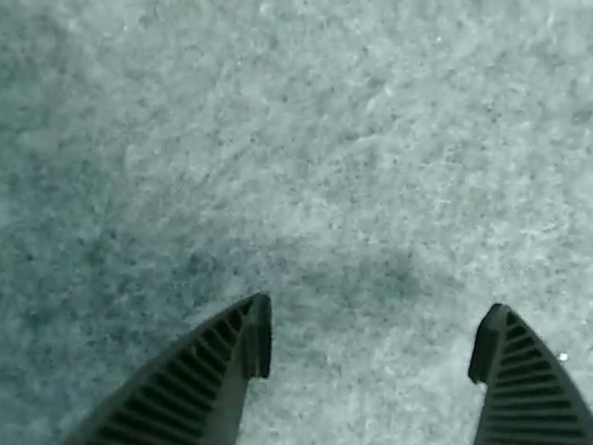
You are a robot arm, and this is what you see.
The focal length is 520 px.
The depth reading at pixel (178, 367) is 10 cm.
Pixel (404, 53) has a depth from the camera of 15 cm.
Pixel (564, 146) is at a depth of 15 cm.
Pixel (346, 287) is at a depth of 14 cm.
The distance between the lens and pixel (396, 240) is 14 cm.
